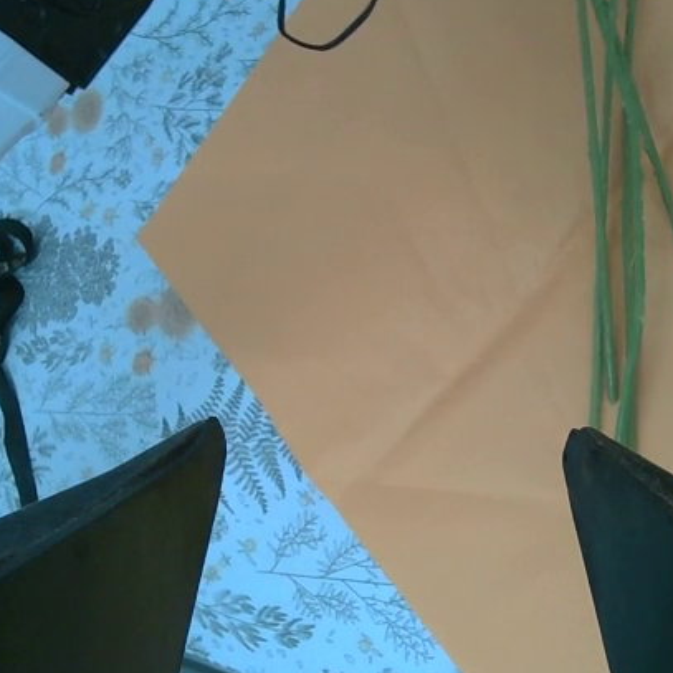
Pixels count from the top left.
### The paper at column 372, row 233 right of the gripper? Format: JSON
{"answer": false}

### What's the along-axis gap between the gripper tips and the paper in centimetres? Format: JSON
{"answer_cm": 25.6}

